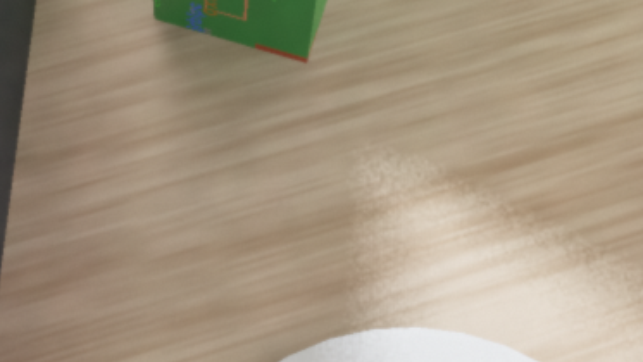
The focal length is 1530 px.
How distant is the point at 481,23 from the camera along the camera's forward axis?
516 millimetres

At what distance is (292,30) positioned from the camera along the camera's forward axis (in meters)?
0.486

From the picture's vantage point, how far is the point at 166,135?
49.3 centimetres

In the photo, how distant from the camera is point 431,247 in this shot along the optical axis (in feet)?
1.593
